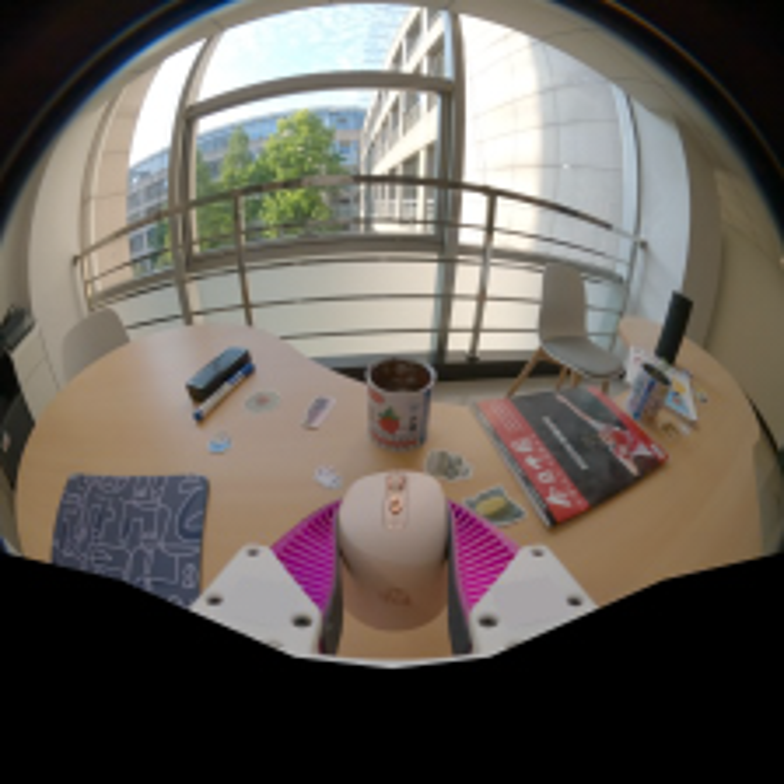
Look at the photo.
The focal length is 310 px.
[request] Suppose a tracker confused the two and placed the colourful magazine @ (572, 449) at the cup's location. In the image, is its error toward the left or right?
[reply] left
[request] Suppose a tracker confused the two and placed the cup at the colourful magazine's location. In the image, is its error toward the right or left?
[reply] right
